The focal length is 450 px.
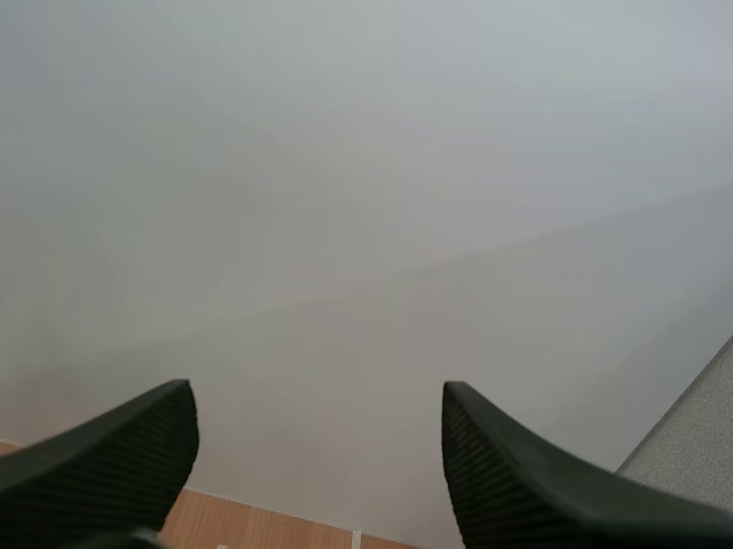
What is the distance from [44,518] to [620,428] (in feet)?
1.903

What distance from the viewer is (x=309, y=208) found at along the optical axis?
0.385 m

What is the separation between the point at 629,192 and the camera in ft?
1.246

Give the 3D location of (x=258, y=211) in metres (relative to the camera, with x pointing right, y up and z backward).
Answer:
(-0.097, 0.059, -0.386)

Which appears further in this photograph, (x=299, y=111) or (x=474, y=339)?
(x=474, y=339)

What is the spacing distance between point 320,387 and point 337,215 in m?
0.198

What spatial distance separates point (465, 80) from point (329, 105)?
0.106 m

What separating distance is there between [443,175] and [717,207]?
0.809ft

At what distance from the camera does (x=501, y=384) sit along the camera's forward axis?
0.480m

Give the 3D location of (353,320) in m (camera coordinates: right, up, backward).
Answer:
(-0.016, -0.041, -0.439)

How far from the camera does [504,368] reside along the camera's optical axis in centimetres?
47.0

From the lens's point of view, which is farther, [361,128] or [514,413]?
[514,413]

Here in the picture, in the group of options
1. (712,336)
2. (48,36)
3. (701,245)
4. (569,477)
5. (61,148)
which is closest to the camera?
(569,477)

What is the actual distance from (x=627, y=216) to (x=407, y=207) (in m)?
0.196

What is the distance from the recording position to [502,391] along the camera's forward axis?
48.6 cm

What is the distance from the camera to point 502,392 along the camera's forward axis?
487 millimetres

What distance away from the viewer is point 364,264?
41.0cm

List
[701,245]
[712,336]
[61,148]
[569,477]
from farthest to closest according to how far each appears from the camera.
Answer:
1. [712,336]
2. [701,245]
3. [61,148]
4. [569,477]

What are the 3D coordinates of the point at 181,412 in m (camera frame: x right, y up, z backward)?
(-0.045, -0.032, -0.105)

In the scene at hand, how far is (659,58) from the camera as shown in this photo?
0.331m

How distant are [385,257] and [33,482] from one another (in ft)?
1.157

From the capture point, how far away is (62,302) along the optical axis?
437 mm

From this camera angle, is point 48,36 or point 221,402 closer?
point 48,36
